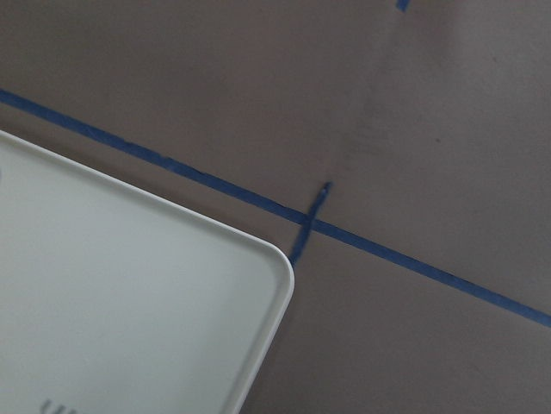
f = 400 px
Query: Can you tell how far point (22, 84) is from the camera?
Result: Around 32.1 centimeters.
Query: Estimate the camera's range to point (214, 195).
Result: Somewhere near 33.4 centimeters.
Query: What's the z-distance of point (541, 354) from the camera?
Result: The depth is 36.0 centimeters.
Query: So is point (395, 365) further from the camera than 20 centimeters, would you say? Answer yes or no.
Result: Yes.
